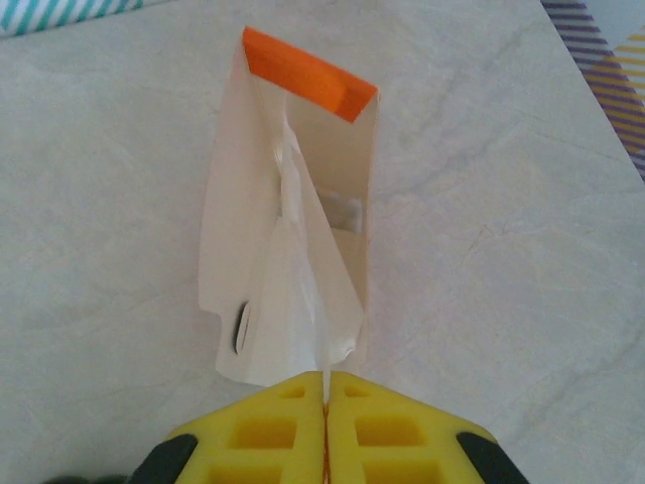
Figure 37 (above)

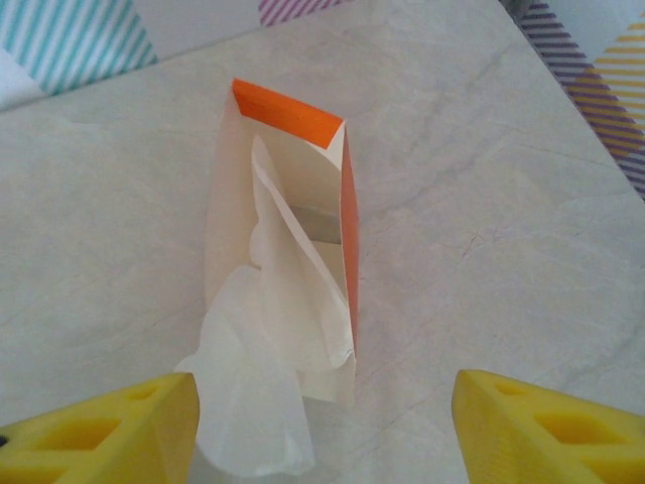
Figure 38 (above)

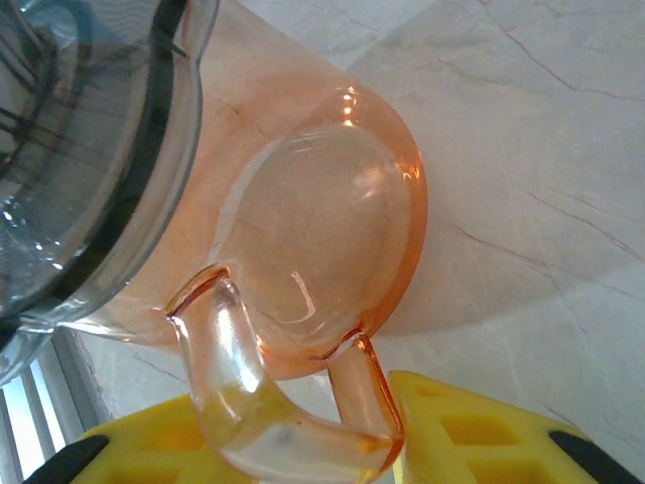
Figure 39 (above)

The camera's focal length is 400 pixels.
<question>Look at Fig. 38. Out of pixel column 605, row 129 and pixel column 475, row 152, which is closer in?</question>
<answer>pixel column 475, row 152</answer>
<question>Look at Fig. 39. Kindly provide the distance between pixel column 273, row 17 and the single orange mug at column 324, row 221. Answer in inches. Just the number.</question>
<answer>4.5</answer>
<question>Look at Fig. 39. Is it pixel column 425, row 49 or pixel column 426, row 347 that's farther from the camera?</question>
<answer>pixel column 425, row 49</answer>
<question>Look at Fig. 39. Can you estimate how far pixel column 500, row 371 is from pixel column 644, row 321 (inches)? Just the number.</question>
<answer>1.3</answer>
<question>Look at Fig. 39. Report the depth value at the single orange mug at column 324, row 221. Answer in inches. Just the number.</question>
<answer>5.2</answer>
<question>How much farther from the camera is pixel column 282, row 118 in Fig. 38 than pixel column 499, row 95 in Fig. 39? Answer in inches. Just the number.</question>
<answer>1.6</answer>
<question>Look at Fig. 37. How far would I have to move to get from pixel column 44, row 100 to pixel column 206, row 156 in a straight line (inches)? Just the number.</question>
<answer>4.2</answer>
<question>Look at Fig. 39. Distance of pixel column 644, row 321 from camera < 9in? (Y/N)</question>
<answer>Y</answer>
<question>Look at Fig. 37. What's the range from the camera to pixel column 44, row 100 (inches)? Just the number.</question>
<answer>9.8</answer>
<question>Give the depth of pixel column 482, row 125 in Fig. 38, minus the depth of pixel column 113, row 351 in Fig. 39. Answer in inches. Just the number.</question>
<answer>4.9</answer>
